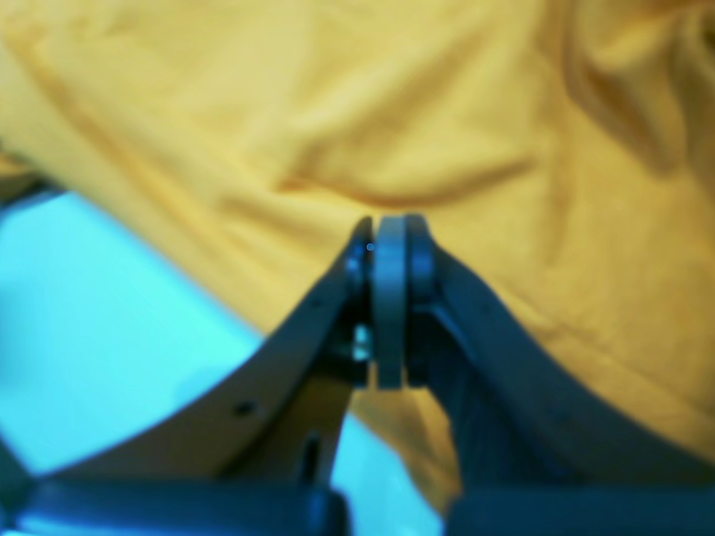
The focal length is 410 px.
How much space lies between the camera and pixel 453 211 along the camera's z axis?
161 millimetres

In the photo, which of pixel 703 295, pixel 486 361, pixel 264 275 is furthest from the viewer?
pixel 264 275

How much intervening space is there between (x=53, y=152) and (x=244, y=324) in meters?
0.130

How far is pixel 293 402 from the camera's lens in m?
0.063

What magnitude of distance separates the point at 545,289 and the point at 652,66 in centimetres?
8.9

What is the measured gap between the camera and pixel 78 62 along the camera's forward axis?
21.9 cm

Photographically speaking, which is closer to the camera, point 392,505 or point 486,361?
point 486,361

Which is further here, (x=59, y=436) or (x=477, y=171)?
(x=59, y=436)

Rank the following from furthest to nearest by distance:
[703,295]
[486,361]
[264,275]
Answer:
[264,275] > [703,295] > [486,361]

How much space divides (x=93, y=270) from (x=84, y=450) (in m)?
0.089

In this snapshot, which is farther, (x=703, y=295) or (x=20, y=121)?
(x=20, y=121)

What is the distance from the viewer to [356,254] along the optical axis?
97 mm

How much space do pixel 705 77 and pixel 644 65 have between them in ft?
0.066

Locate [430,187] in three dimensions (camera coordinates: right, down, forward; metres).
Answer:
(0.030, -0.033, 0.162)

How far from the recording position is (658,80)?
0.137 metres

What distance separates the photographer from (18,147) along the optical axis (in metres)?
0.221

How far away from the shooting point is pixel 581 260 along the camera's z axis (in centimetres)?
14.5

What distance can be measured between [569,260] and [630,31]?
0.289 feet

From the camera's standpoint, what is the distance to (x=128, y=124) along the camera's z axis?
0.206 meters

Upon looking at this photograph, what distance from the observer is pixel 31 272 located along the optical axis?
22.7cm

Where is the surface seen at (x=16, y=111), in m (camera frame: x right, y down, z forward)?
(-0.169, -0.078, 0.220)

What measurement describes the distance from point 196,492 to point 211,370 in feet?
0.528

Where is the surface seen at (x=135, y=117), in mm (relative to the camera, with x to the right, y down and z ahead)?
(-105, -72, 205)
